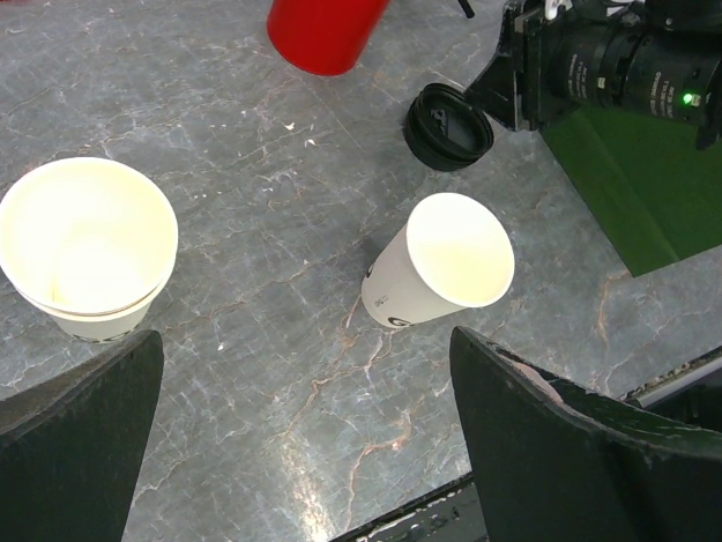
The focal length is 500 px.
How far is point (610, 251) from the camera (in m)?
0.570
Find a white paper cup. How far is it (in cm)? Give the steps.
Pixel: (440, 272)
Endpoints: (367, 274), (508, 237)
Size in the image = sqrt((508 - 367)**2 + (274 - 237)**2) = 146 px
Actual size ~ 11.1 cm
Depth = focal length * actual size / size in the image = 500 * 11.1 / 146 = 38.0 cm
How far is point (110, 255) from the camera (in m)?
0.325
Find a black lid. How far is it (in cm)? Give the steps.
Pixel: (447, 130)
Endpoints: (414, 102), (476, 159)
Size in the image = sqrt((476 - 414)**2 + (159 - 102)**2) = 84 px
Actual size ~ 8.5 cm
Depth = focal length * actual size / size in the image = 500 * 8.5 / 84 = 50.6 cm
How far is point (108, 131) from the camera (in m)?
0.419
